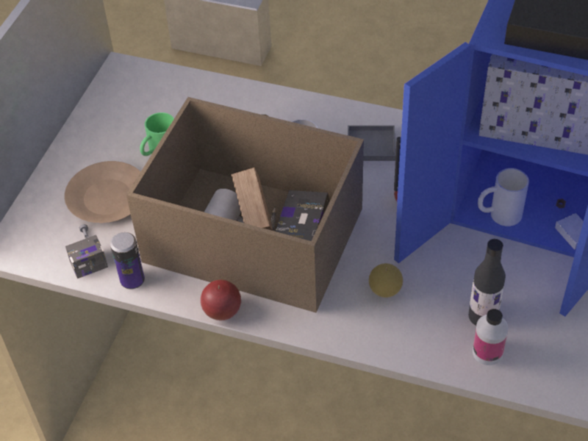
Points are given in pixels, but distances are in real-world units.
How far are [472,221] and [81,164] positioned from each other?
2.992 ft

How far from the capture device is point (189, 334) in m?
3.259

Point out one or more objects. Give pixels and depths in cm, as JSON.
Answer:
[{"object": "block", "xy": [251, 199], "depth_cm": 229.3}, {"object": "box", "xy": [570, 228], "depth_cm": 231.3}]

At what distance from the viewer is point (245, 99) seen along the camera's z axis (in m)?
2.652

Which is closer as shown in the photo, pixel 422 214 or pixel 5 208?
pixel 422 214

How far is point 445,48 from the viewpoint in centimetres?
404.8

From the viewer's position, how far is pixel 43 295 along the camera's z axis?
8.917ft

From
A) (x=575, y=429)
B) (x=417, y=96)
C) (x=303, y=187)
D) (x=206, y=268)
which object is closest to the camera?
(x=417, y=96)

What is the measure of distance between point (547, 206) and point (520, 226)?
87 millimetres

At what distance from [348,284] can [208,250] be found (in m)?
0.306

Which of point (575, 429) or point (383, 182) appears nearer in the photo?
point (383, 182)

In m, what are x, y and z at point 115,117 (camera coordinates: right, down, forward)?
(-0.432, -0.250, 2.628)

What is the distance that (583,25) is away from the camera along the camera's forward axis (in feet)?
6.352

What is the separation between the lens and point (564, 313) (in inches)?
86.57

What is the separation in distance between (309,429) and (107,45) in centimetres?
118.7

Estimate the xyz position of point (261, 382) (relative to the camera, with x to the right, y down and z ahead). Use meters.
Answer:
(-0.095, 0.469, 3.141)

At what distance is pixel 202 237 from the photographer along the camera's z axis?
7.152 ft

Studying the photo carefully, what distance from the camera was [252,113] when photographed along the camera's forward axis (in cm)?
230.5
